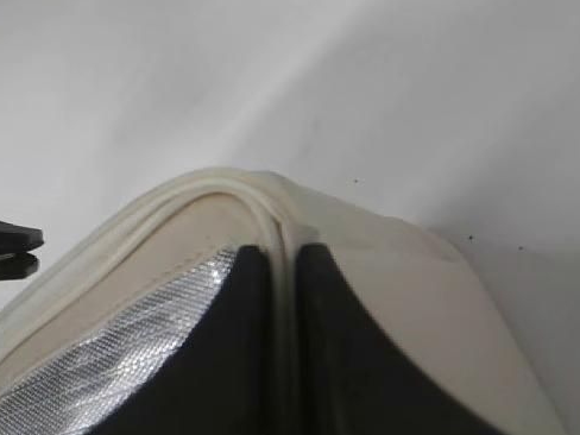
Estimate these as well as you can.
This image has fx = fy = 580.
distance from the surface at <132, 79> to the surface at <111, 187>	7 cm
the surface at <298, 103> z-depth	27 cm
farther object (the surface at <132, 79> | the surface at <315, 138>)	The surface at <132, 79>
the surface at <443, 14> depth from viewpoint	24 cm
